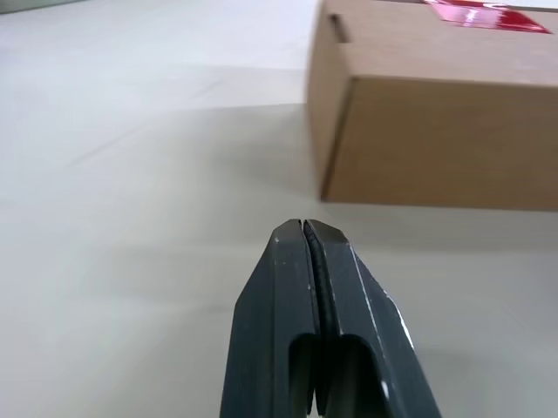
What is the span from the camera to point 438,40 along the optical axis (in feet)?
0.441

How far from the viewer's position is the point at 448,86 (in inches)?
4.34

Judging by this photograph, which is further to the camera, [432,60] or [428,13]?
[428,13]

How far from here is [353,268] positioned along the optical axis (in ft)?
0.214

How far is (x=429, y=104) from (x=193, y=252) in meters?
0.096

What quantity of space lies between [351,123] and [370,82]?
1.6 cm

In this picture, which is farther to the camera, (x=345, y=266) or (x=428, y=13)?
(x=428, y=13)

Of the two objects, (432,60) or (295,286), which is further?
(432,60)

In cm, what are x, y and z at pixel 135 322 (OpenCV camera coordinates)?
(-4.3, 3.4, 10.3)

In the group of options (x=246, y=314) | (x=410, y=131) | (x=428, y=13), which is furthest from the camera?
(x=428, y=13)

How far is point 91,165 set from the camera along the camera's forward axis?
0.159 metres

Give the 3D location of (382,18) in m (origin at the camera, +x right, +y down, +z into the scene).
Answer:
(0.046, -0.085, 0.151)

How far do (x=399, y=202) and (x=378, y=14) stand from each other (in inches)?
3.41

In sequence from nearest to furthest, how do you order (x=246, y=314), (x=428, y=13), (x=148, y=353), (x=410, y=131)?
(x=246, y=314), (x=148, y=353), (x=410, y=131), (x=428, y=13)

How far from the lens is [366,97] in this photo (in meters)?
0.114

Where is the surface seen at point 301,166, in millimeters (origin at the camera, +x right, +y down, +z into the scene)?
(11, -21, 165)

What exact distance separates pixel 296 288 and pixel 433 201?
0.106 metres

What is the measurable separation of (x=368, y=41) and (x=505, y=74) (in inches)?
1.93

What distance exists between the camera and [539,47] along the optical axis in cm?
13.5

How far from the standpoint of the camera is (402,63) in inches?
4.57

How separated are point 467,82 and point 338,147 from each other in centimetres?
4.7

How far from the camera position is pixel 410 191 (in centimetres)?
14.1

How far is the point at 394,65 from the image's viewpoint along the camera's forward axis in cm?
11.4
